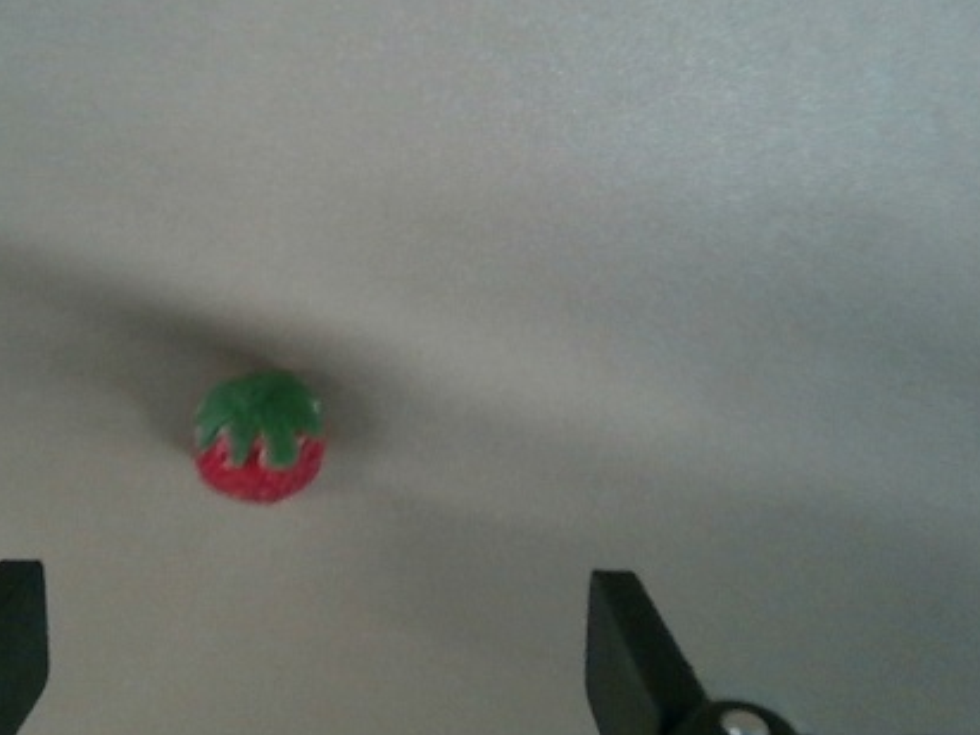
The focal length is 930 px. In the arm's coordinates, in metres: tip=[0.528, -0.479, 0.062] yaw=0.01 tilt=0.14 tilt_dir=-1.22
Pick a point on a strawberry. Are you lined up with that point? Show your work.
Strawberry: pixel (260, 438)
Where the gripper would land: (321, 459)
Offset right in the image: about -0.013 m
Offset up in the image: about 0.017 m
Image right, in the arm's axes = (cos(yaw), sin(yaw)) = (cos(0.01), sin(0.01)) = (1.000, 0.010)
Image up, in the arm's axes = (-sin(yaw), cos(yaw)) = (-0.010, 1.000)
Move = offset right * image right + offset up * image up = -0.013 * (1.000, 0.010) + 0.017 * (-0.010, 1.000) = (-0.013, 0.017) m
Target = tip + move = (0.528, -0.479) + (-0.013, 0.017) = (0.515, -0.462) m
Distance to move = sqrt((-0.013)^2 + 0.017^2) = 0.021 m
Lined up (within 0.02 m)? 0.021 >= 0.02, so no
